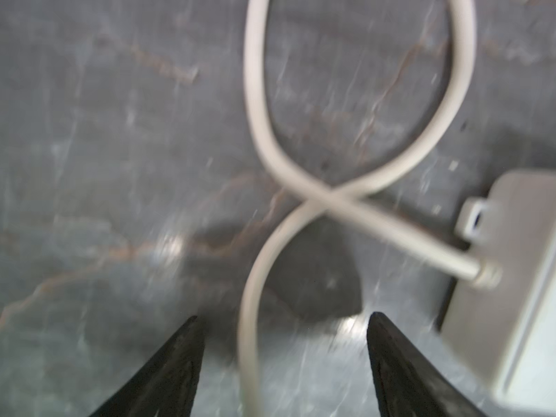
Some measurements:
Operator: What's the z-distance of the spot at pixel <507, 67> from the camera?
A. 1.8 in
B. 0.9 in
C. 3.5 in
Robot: C
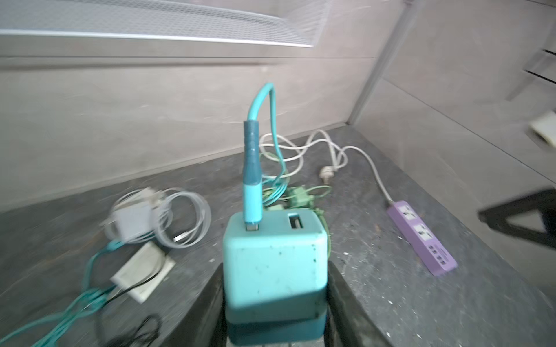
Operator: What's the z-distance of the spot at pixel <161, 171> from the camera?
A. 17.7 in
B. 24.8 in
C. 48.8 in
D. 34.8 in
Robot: A
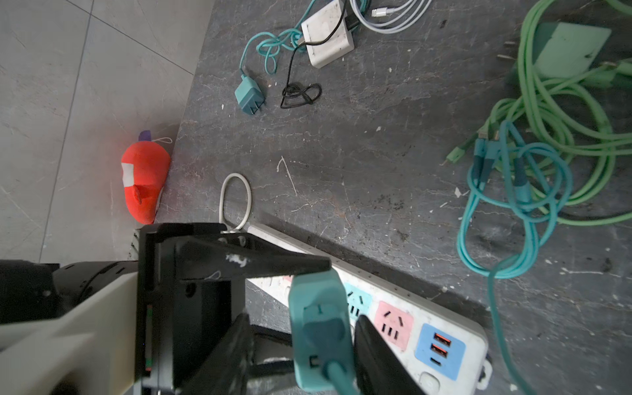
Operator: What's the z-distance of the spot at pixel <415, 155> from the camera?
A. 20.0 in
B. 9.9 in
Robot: B
